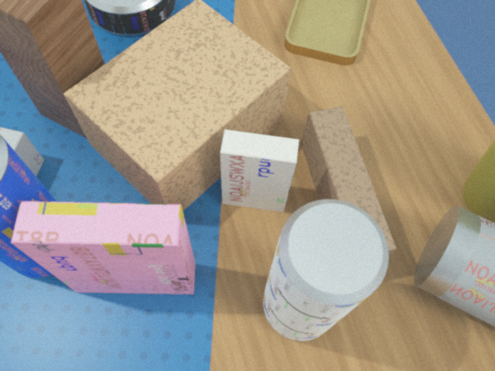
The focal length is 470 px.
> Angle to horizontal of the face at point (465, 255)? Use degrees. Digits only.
21
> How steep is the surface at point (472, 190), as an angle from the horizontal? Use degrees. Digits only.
83
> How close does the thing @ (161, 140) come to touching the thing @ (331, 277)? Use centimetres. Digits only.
8.7
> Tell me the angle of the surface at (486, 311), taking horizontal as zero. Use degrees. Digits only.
75
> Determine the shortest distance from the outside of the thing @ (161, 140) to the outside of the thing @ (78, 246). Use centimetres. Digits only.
3.3
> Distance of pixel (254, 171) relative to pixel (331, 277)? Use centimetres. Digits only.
11.9
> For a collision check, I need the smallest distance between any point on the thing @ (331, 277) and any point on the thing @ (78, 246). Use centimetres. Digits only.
5.1
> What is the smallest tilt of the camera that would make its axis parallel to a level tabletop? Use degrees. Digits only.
65
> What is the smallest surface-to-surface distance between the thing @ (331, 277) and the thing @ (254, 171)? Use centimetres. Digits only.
4.6
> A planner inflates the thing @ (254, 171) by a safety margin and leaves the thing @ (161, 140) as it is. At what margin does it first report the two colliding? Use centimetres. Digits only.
0.7
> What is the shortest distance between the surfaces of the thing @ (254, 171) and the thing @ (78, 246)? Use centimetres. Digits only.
5.3
